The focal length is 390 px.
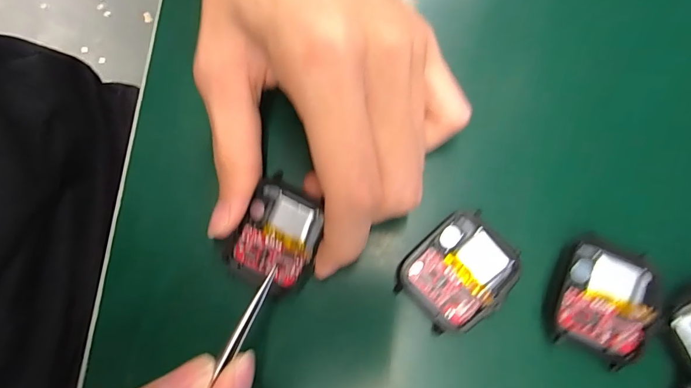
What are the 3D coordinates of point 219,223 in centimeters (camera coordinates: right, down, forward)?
(-5.1, 1.2, 15.8)

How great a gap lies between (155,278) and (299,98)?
107 millimetres

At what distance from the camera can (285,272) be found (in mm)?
162

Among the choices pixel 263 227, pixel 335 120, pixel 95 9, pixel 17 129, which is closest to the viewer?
pixel 335 120

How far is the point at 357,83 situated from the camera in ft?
0.388

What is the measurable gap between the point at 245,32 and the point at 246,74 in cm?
1.5

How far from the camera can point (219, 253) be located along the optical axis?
181 mm

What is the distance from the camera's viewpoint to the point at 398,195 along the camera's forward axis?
13.9 centimetres

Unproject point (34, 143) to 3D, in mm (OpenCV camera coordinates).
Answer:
(-222, -36, 280)

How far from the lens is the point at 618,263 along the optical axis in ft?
0.521

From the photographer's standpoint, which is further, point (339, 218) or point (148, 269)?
point (148, 269)

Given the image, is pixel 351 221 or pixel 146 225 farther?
pixel 146 225

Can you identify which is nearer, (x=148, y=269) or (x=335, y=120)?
(x=335, y=120)

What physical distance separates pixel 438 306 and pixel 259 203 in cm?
8.5

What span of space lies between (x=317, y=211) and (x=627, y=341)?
0.436 feet

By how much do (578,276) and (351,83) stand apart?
12.1 centimetres

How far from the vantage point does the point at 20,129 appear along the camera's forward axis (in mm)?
268

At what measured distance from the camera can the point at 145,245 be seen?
0.173 meters

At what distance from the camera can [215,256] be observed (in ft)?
0.591

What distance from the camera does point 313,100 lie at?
0.120m

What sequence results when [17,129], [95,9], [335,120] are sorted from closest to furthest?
[335,120] < [17,129] < [95,9]

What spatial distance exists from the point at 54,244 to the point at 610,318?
1.165 ft

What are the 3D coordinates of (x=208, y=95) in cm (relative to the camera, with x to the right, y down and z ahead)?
(-5.3, -3.8, 15.1)
